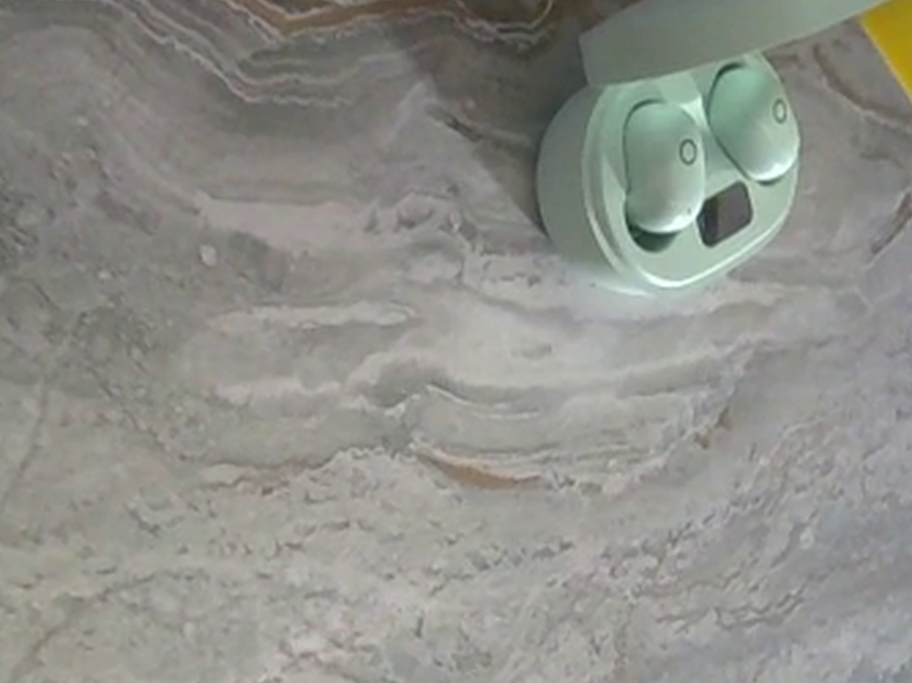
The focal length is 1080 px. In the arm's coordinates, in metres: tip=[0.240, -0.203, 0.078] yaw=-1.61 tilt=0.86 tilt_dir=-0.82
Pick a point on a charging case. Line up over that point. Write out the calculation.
Charging case: at (602, 225)
Spot straight below the gripper: (176, 511)
Offset right in the picture ≈ 0.063 m
Offset up in the picture ≈ 0.042 m
Picture right, in the arm's axes = (cos(yaw), sin(yaw)) = (cos(-1.61), sin(-1.61)) = (-0.039, -0.999)
Picture up, in the arm's axes = (-sin(yaw), cos(yaw)) = (0.999, -0.039)
Move = offset right · picture right + offset up · picture up = 0.063 · (-0.039, -0.999) + 0.042 · (0.999, -0.039) = (0.040, -0.065) m
New position = tip + move = (0.240, -0.203) + (0.040, -0.065) = (0.280, -0.268) m
Length of the move = √(0.040² + (-0.065)²) = 0.076 m
Lined up to begin with (within 0.02 m)? 0.076 ≥ 0.02, so no
